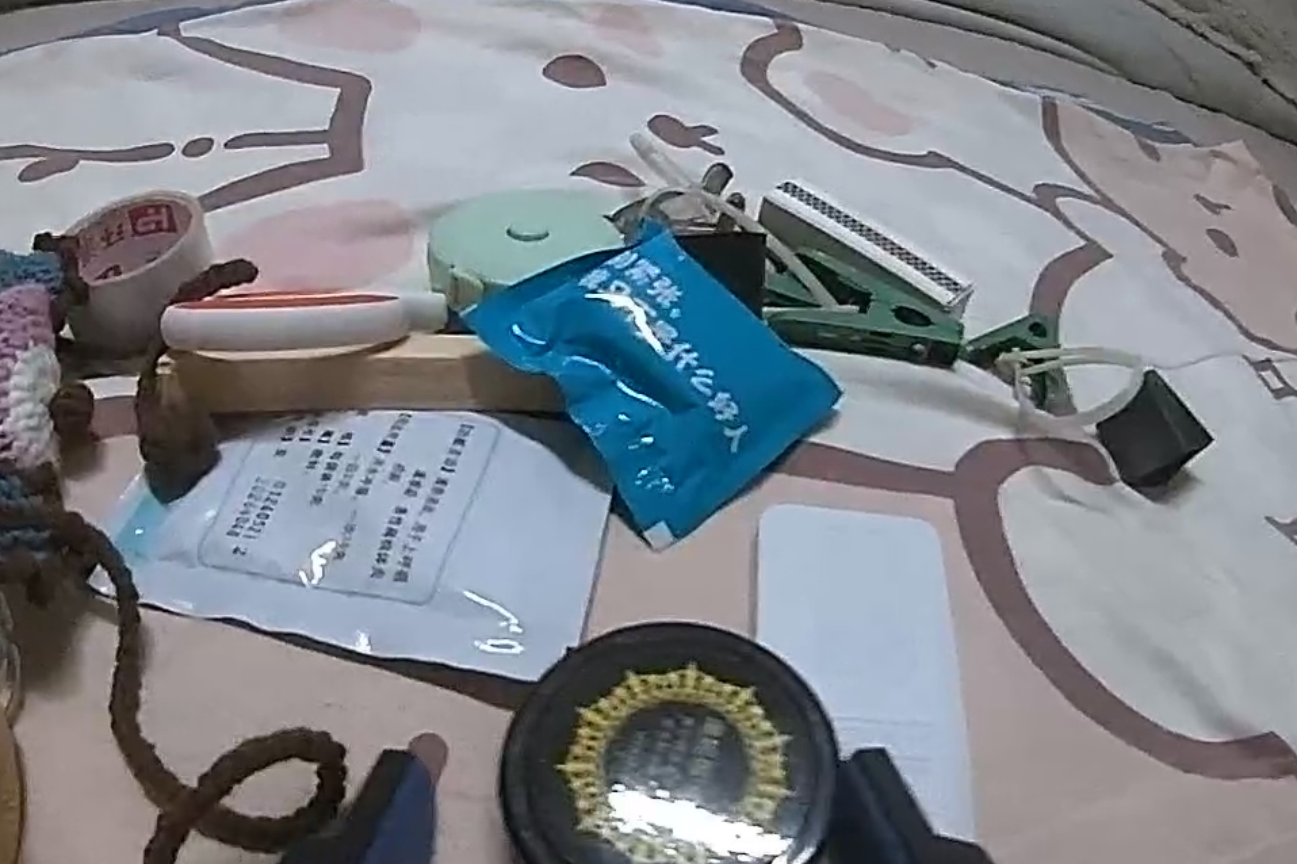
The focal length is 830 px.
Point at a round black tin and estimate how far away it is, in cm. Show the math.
Position in the image: (668, 773)
Edge pixels: (501, 760), (832, 801)
Apparent size = √((832 - 501)² + (801 - 760)²) = 334 px
True size ≈ 4.6 cm
Distance from the camera = focal length × true size / apparent size = 830 × 4.6 / 334 = 11.4 cm
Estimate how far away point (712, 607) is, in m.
0.151
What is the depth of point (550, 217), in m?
0.201
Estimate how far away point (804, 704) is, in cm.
11.6
